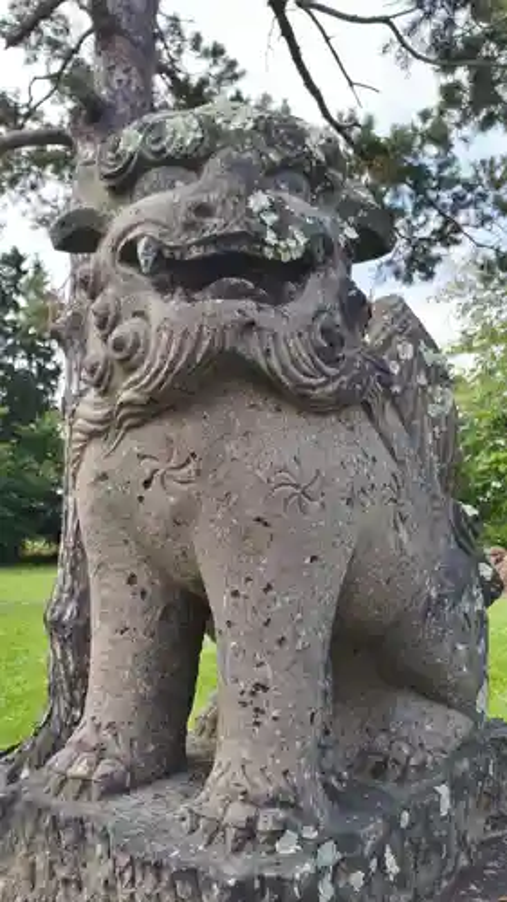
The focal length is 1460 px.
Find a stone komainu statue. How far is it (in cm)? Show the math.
Pixel: (258, 482)
Edges: (204, 109), (307, 828)
Size in the image = sqrt((307 - 204)**2 + (828 - 109)**2) = 726 px
Actual size ~ 90.0 cm
Distance = focal length * actual size / size in the image = 1460 * 90.0 / 726 = 181.0 cm
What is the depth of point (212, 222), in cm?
175.6
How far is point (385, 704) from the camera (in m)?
2.016
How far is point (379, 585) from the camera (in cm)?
189.8
